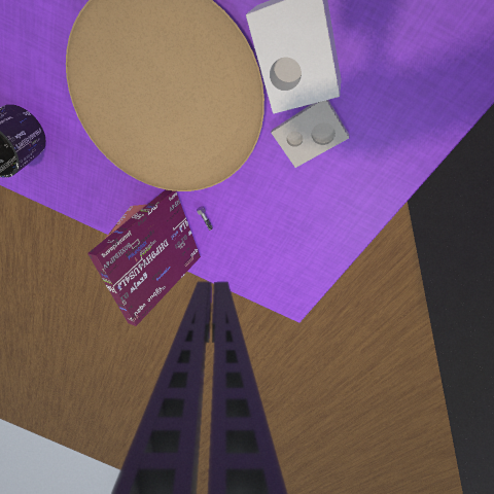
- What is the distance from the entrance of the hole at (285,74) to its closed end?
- 1 in
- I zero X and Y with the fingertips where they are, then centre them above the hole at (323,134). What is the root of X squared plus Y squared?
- 4 in
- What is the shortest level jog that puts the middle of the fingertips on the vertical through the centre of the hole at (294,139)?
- 4 in
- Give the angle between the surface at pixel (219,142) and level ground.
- 0°
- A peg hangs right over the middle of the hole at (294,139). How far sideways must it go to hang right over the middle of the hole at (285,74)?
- 3 in
